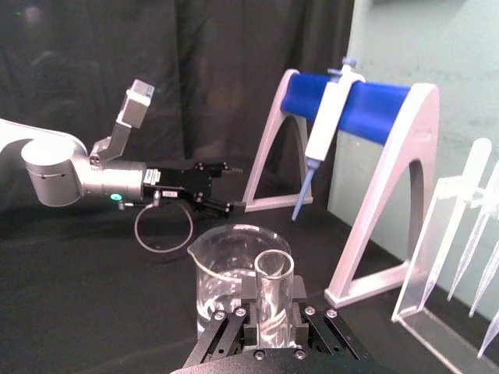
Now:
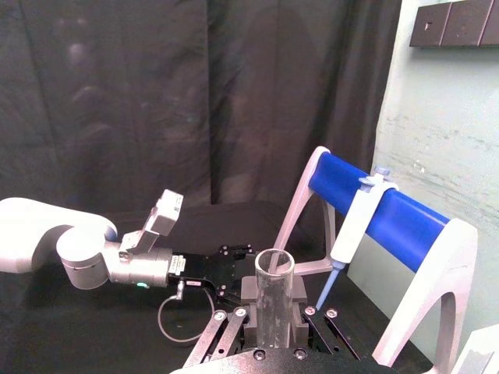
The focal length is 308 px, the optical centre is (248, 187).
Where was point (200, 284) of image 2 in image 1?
[177, 194]
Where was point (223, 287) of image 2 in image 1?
[200, 194]
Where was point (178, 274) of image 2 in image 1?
[153, 184]
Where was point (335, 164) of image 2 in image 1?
[304, 81]
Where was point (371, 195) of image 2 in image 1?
[340, 86]
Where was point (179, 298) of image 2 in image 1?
[156, 207]
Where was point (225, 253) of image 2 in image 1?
[201, 168]
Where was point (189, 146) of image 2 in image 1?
[160, 96]
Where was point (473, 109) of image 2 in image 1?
[431, 42]
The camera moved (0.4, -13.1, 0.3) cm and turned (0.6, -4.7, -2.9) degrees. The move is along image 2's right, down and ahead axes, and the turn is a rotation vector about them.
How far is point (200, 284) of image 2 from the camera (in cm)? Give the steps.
Same point in image 1: (177, 194)
Lens distortion: small
Without the rotation = (177, 194) rotated by (-0.6, 4.7, 2.9) degrees = (203, 194)
Disparity in y = 194 - 284 = -90 px
Pixels from centre = 194 - 187 = 7 px
Depth = (focal length * move down - pixels from centre * move ahead) / disparity = (308 * (-13.1) - 7 * 0.3) / (-90) = (-4034.8 - 2.1) / (-90) = -4036.9 / (-90) = 44.9 cm
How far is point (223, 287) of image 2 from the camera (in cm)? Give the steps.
Same point in image 1: (200, 194)
Lens distortion: small
Without the rotation = (200, 194) rotated by (-0.6, 4.7, 2.9) degrees = (225, 195)
Disparity in y = 195 - 287 = -92 px
Pixels from centre = 195 - 187 = 8 px
Depth = (focal length * move down - pixels from centre * move ahead) / disparity = (308 * (-13.1) - 8 * 0.3) / (-92) = (-4034.8 - 2.4) / (-92) = -4037.2 / (-92) = 43.9 cm
